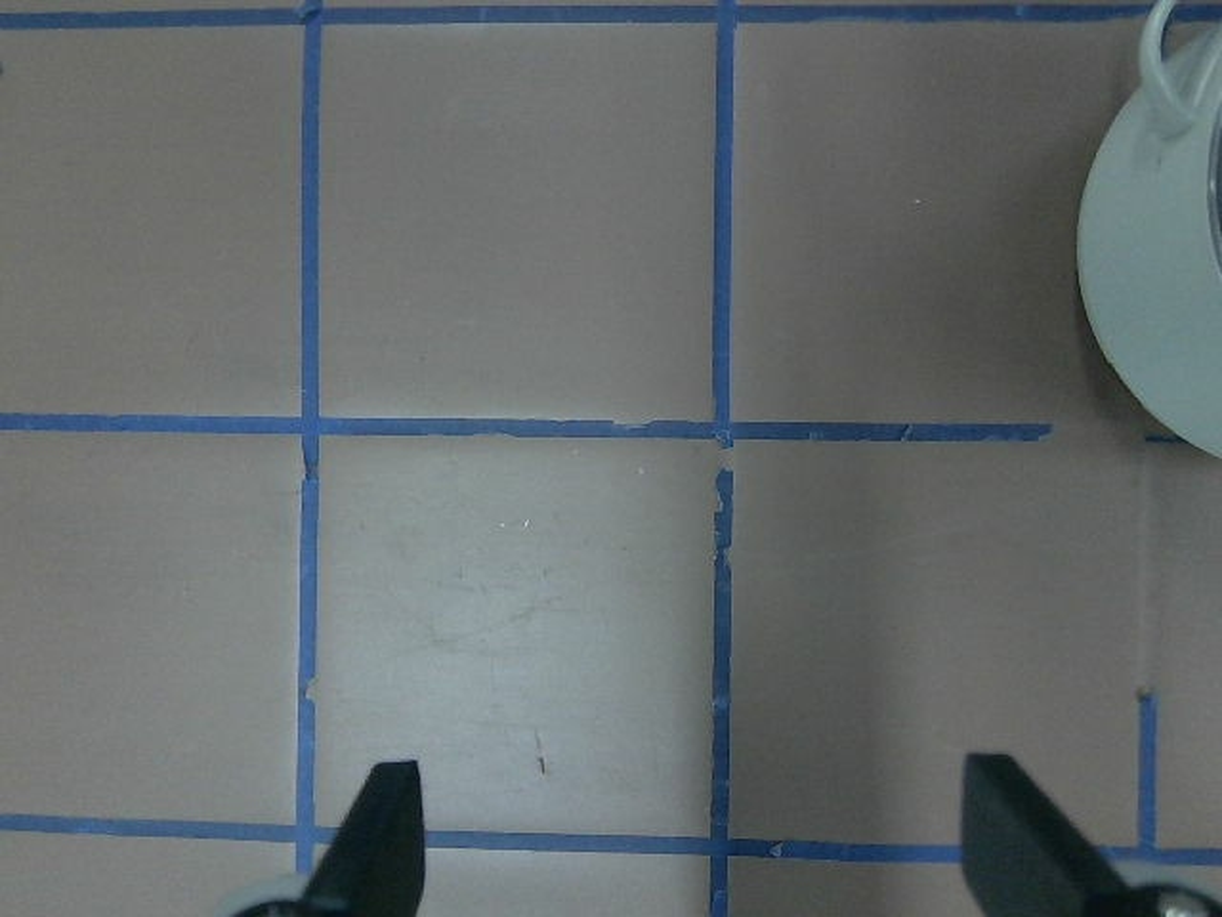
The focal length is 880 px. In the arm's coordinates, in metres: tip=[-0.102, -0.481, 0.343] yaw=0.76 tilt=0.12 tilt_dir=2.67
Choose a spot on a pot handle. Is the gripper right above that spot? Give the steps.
Pot handle: pixel (1173, 109)
Where the gripper would land: (663, 565)
Error right in the image ~ 0.237 m
Error up in the image ~ 0.218 m
Image right, in the arm's axes = (cos(yaw), sin(yaw)) = (cos(0.76), sin(0.76)) = (0.725, 0.689)
Image up, in the arm's axes = (-sin(yaw), cos(yaw)) = (-0.689, 0.725)
Move = error right * image right + error up * image up = 0.237 * (0.725, 0.689) + 0.218 * (-0.689, 0.725) = (0.022, 0.321) m
New position = tip + move = (-0.102, -0.481) + (0.022, 0.321) = (-0.080, -0.160) m
Distance to move = sqrt(0.022**2 + 0.321**2) = 0.322 m
Lined up (within 0.02 m)? 0.322 >= 0.02, so no
